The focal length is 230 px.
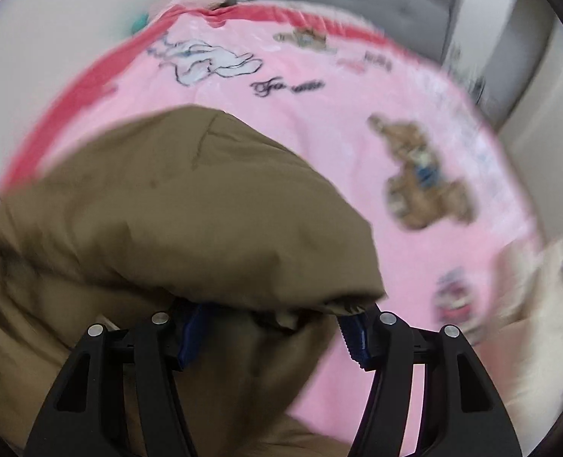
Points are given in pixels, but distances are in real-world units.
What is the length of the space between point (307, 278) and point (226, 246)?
31 mm

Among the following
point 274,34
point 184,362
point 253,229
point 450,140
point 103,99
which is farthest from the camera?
point 274,34

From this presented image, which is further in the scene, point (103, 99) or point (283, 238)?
point (103, 99)

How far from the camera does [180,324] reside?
0.074 meters

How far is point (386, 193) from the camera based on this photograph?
25.4 cm

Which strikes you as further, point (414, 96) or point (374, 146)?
point (414, 96)

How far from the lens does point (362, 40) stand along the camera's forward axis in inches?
21.31

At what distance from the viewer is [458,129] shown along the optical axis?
0.388m

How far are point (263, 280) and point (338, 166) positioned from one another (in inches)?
8.54

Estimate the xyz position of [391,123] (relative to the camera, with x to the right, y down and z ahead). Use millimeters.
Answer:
(185, -173, 326)

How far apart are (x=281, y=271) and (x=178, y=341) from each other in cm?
4.4

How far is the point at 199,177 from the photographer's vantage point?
9.8 centimetres

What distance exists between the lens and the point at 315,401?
151 mm

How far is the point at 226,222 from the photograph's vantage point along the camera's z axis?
8.5 cm

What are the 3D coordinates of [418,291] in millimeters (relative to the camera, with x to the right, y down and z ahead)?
(141, 67, 203)

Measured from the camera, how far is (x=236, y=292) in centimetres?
8.4

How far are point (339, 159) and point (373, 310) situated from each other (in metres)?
0.224

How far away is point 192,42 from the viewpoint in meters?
0.415

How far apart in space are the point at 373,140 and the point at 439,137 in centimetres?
18.0

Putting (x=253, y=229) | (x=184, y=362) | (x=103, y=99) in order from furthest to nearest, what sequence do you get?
(x=103, y=99) → (x=253, y=229) → (x=184, y=362)

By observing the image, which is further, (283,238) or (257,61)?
(257,61)

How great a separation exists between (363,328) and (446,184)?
1.050 feet

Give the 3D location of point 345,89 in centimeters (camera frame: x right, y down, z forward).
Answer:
(12.2, -25.5, 36.2)
